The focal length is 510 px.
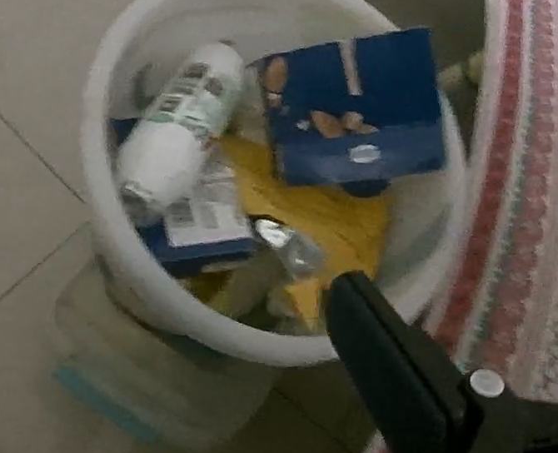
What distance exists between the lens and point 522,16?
0.967ft

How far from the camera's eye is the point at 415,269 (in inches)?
9.17

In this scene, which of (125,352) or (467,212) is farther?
(125,352)

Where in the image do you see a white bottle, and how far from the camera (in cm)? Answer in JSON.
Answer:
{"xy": [181, 127], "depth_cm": 22.1}

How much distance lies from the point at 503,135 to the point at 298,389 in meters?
0.321

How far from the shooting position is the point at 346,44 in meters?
0.239

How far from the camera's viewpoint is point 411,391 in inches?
3.33

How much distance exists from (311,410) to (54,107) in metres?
0.405

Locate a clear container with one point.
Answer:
[132, 385]

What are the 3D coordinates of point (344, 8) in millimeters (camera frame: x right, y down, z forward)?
(39, -108, 248)

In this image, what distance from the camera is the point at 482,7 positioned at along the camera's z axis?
79.6 cm

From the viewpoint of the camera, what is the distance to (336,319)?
0.112 m

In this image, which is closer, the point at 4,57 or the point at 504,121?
the point at 504,121

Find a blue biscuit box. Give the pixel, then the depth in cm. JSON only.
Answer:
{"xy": [356, 118], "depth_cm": 25.1}

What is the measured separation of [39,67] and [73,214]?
0.172 m

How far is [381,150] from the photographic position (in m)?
0.250

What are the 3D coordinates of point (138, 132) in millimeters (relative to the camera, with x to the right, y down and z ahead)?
(-61, -41, 215)

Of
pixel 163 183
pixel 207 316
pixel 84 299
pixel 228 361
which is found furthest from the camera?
pixel 228 361

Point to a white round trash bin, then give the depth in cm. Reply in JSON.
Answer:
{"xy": [181, 10], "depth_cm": 22.2}

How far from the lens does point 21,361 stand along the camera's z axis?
404 millimetres

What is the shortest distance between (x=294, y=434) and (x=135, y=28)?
407mm
